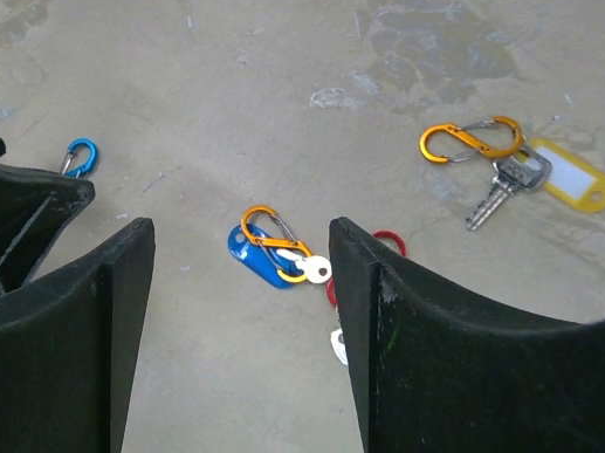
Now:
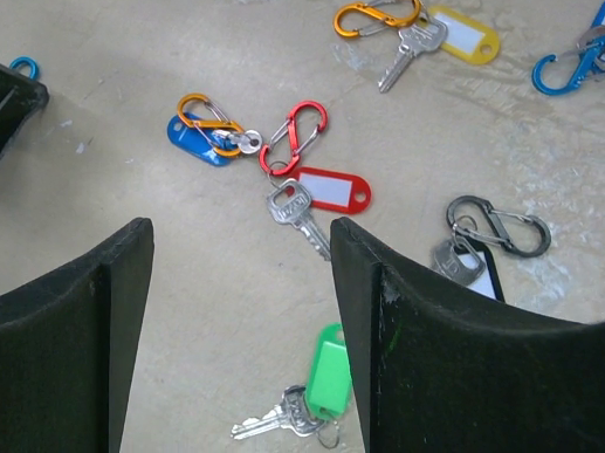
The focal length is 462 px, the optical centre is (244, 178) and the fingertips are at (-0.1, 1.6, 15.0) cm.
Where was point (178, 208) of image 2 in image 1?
[233, 329]
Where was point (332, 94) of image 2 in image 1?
[413, 224]
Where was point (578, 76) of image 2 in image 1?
out of view
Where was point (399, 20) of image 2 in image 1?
[495, 151]
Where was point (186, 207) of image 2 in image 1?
[242, 329]
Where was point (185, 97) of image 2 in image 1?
[251, 208]
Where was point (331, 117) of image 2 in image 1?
[409, 251]
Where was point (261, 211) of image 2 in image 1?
[324, 346]
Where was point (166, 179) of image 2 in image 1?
[223, 294]
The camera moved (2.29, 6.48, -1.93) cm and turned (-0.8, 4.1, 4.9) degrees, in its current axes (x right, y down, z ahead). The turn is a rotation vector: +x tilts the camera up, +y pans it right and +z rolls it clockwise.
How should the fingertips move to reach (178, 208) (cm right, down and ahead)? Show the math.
Match in image 1: (233, 329)
Lens distortion: small
Without the rotation = (233, 329) rotated by (0.8, -4.1, -4.9) degrees = (213, 324)
Disparity in y = 324 − 208 = 116 px
Pixels from centre = 324 − 178 = 146 px
Depth = (focal length × move down − pixels from centre × move ahead) ÷ disparity = (462 × 6.48 − 146 × (-1.93)) ÷ 116 = (2993.76 − (-281.78)) ÷ 116 = 3275.54 ÷ 116 = 28.2 cm
Right of the camera = (x − centre x) × depth ÷ focal length = (178 − 244) × 28.2 ÷ 462 = -4.0 cm
Down from the camera = (y − centre y) × depth ÷ focal length = (208 − 178) × 28.2 ÷ 462 = 1.8 cm
From the fingertips = (right, down, depth) − fingertips = (-4.0, 1.8, 28.2) − (-0.1, 1.6, 15.0) = (-3.9, 0.2, 13.2) cm
Between the fingers? no
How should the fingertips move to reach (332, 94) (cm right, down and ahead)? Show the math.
Match in image 1: (413, 224)
Lens distortion: small
Without the rotation = (413, 224) rotated by (0.8, -4.1, -4.9) degrees = (379, 204)
Disparity in y = 204 − 94 = 110 px
Pixels from centre = 204 − 178 = 26 px
Depth = (focal length × move down − pixels from centre × move ahead) ÷ disparity = (462 × 6.48 − 26 × (-1.93)) ÷ 110 = (2993.76 − (-50.18)) ÷ 110 = 3043.94 ÷ 110 = 27.7 cm
Right of the camera = (x − centre x) × depth ÷ focal length = (332 − 244) × 27.7 ÷ 462 = 5.3 cm
Down from the camera = (y − centre y) × depth ÷ focal length = (94 − 178) × 27.7 ÷ 462 = -5.0 cm
From the fingertips = (right, down, depth) − fingertips = (5.3, -5.0, 27.7) − (-0.1, 1.6, 15.0) = (5.4, -6.6, 12.7) cm
Between the fingers? no
